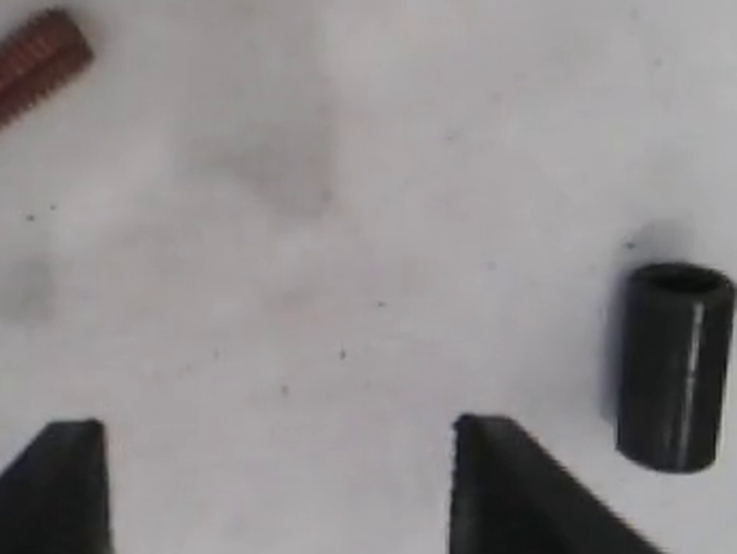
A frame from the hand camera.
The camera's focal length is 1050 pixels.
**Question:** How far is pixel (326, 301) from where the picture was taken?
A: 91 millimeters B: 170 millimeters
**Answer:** B

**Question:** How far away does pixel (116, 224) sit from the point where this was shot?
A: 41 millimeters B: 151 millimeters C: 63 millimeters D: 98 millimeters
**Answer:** B

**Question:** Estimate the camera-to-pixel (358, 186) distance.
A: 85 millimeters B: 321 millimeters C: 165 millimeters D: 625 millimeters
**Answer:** C

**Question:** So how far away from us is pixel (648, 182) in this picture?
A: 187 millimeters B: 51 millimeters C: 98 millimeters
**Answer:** A

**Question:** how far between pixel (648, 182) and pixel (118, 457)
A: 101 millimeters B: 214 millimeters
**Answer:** A

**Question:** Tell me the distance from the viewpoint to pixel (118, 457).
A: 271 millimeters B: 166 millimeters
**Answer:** B

